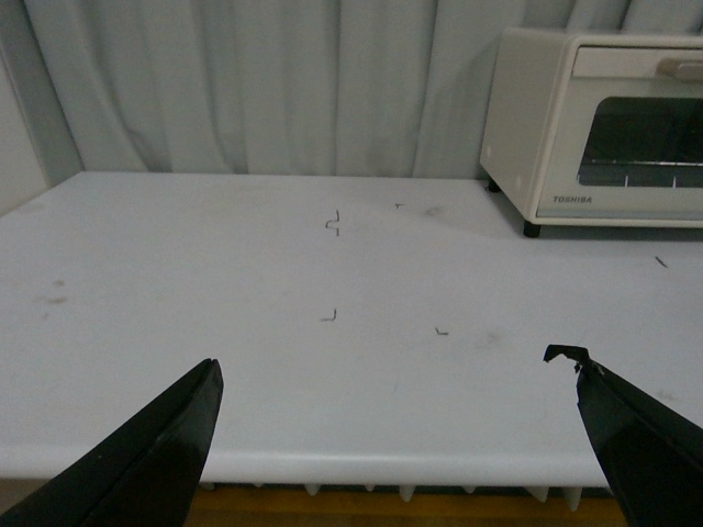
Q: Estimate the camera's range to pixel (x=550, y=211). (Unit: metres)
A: 0.500 m
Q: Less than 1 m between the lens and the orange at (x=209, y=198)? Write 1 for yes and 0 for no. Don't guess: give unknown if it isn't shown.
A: unknown
